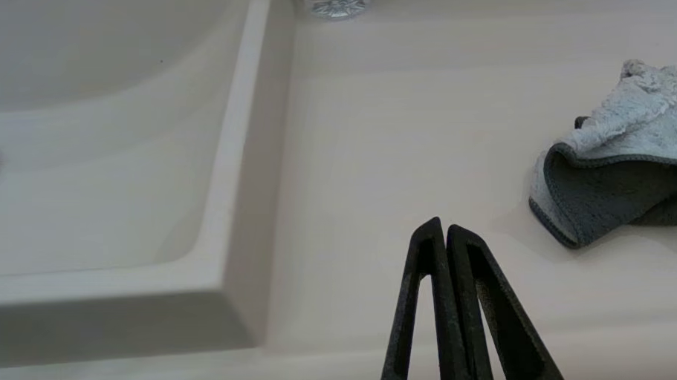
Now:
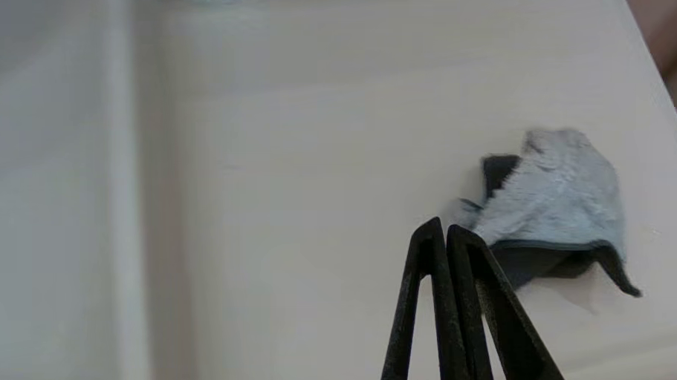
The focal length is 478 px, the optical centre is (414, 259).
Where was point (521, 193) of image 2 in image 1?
[620, 107]
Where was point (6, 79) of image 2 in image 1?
[167, 71]
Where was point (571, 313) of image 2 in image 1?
out of view
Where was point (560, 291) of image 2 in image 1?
[664, 242]
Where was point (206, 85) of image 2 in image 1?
[323, 67]
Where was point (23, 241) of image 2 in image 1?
[145, 181]
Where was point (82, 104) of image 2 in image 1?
[219, 84]
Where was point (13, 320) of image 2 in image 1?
[119, 236]
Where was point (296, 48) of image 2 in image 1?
[404, 45]
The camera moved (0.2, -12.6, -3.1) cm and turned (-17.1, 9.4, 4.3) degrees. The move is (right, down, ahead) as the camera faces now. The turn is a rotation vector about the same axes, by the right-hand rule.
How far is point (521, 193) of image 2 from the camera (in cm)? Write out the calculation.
In image 1: (620, 107)
Lens distortion: small
With the camera's turn undone = (620, 107) rotated by (17.1, -9.4, -4.3) degrees = (538, -72)
Shift in y = -72 - 193 = -265 px
Pixels from centre = -72 - 259 = -331 px
Depth = (focal length · move down - pixels from centre · move ahead) / shift = (478 · (-12.6) - (-331) · (-3.1)) / (-265) = (-6022.8 - 1026.1) / (-265) = -7048.9 / (-265) = 26.6 cm
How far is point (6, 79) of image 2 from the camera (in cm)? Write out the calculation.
In image 1: (167, 71)
Lens distortion: too large to triangulate
Estimated depth ≈ 34.5 cm
